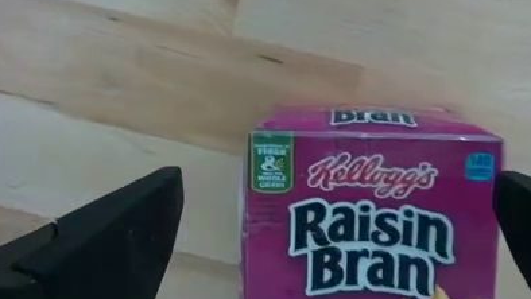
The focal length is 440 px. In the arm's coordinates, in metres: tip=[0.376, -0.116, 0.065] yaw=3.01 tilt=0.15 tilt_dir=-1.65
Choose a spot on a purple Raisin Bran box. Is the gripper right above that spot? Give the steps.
Purple Raisin Bran box: pixel (371, 228)
Where the gripper would land: (336, 168)
Gap right in the image ≈ 0.010 m
Gap up in the image ≈ -0.018 m
Image right, in the arm's axes = (cos(yaw), sin(yaw)) = (cos(3.01), sin(3.01)) = (-0.991, 0.131)
Image up, in the arm's axes = (-sin(yaw), cos(yaw)) = (-0.131, -0.991)
Move = gap right · image right + gap up · image up = 0.010 · (-0.991, 0.131) + (-0.018) · (-0.131, -0.991) = (-0.008, 0.019) m
Goal = tip + move = (0.376, -0.116) + (-0.008, 0.019) = (0.368, -0.097) m
Length of the move = √((-0.008)² + 0.019²) = 0.021 m
Lined up (within 0.02 m)? 0.021 ≥ 0.02, so no
